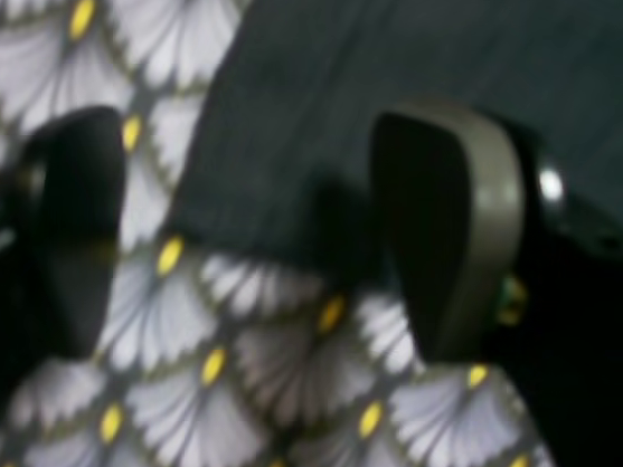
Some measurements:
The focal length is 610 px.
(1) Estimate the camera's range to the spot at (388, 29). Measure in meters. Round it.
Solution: About 0.13 meters.
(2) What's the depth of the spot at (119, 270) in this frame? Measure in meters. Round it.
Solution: About 0.13 meters.
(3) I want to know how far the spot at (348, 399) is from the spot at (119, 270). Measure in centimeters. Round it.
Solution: About 6 centimeters.
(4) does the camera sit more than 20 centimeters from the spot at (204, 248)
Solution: No.
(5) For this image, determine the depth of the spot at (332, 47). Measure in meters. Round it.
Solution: About 0.13 meters.
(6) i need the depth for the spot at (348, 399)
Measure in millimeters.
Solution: About 145 millimeters.
